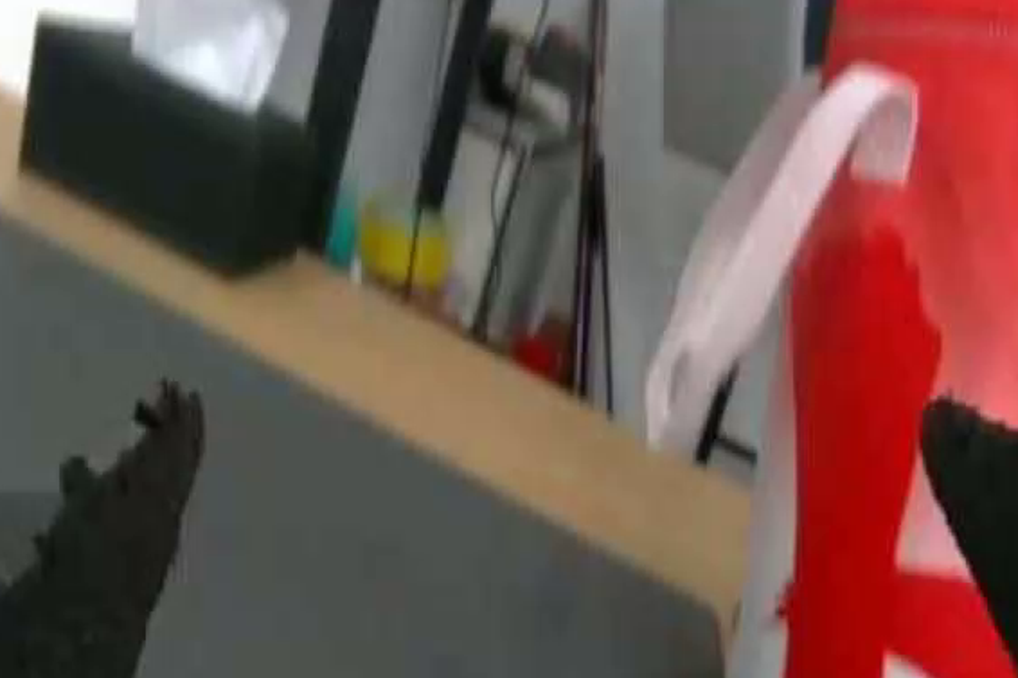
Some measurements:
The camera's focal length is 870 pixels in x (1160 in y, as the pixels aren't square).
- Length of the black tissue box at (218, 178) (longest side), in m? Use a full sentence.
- The longest measurement of the black tissue box at (218, 178) is around 0.330 meters.
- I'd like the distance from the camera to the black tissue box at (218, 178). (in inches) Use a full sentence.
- Looking through the camera, the black tissue box at (218, 178) is about 28.1 inches away.
